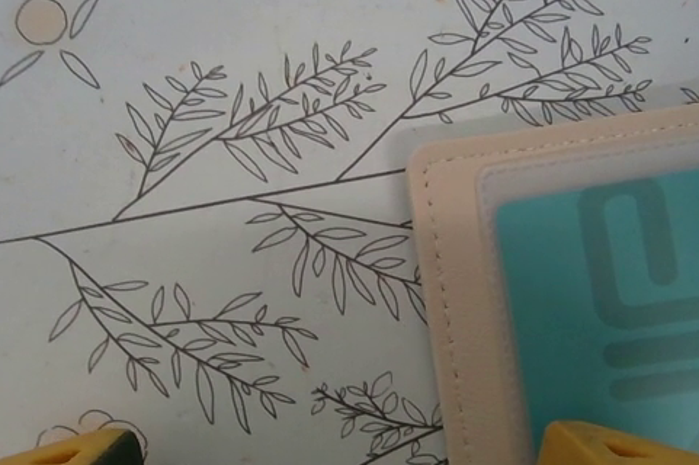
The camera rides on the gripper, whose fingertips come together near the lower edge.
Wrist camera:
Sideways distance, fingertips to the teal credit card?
From here, 5.2 centimetres to the right.
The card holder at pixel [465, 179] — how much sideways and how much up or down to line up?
Move 2.2 centimetres to the right and 3.8 centimetres up.
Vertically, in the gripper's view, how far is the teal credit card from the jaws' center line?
Looks like 2.4 centimetres up.
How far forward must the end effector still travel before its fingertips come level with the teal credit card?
1.4 centimetres more.
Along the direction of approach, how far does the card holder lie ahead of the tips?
The card holder: 2.7 centimetres.
